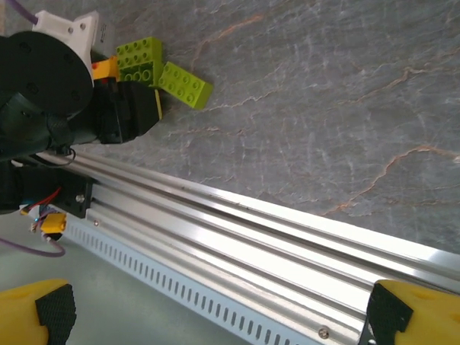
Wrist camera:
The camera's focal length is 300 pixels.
The side-to-side move that centers the gripper on the green brick at 181,84 is 0.044 m left.
Pointing the TCP at the green brick at 181,84 means moving it in the image up.
The left/right displacement of the aluminium rail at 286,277 relative to the tool tip is 0.071 m right.
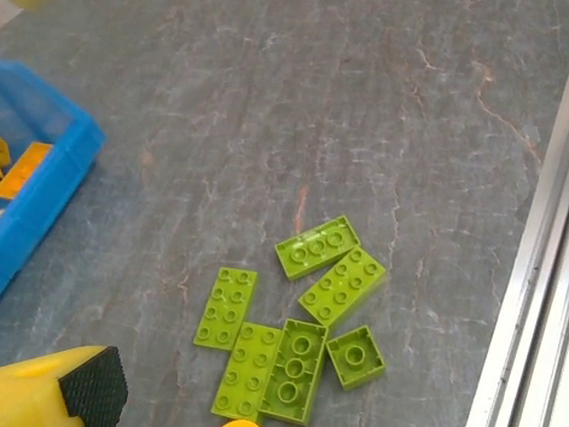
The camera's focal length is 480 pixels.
The side-to-side move that centers the gripper on the small lime green plastic brick at 321,246 is 0.026 m left.
Pointing the TCP at the lime green lego at 295,379 means moving it in the image down.
The left/right displacement of the lime green lego at 295,379 relative to the tool tip is 0.039 m left.
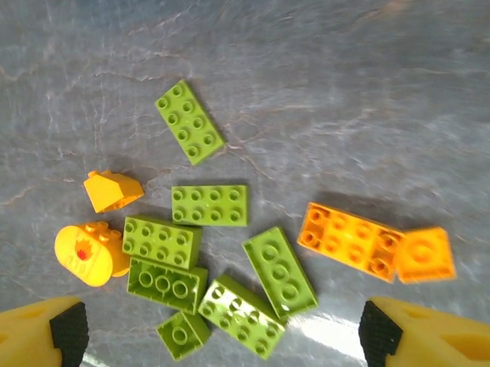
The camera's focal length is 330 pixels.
The side-to-side move that centers the gripper on the lime green brick at 232,307 is 0.008 m right.
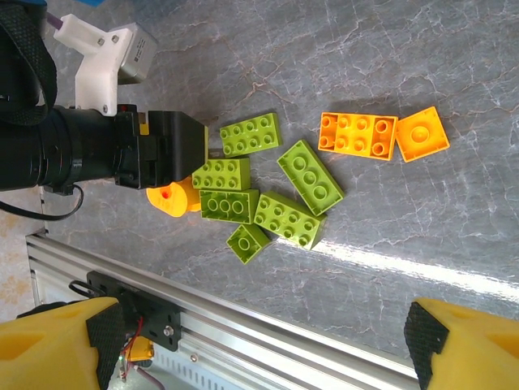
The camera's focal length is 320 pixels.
The side-to-side move that centers the gripper on the lime green brick at 287,218 is 0.022 m right.
